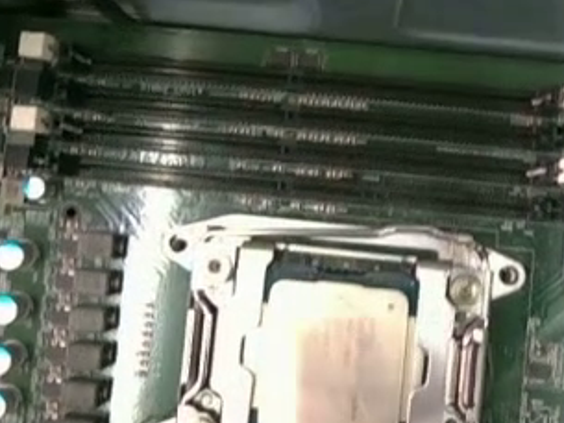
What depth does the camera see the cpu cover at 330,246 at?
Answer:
~20.4 cm.
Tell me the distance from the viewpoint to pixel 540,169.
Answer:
~19.7 cm.
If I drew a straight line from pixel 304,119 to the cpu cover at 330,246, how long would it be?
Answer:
~3.7 cm.
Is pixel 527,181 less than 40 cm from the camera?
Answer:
Yes.
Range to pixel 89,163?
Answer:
~21.4 cm.
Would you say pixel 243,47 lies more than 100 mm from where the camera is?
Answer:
Yes.
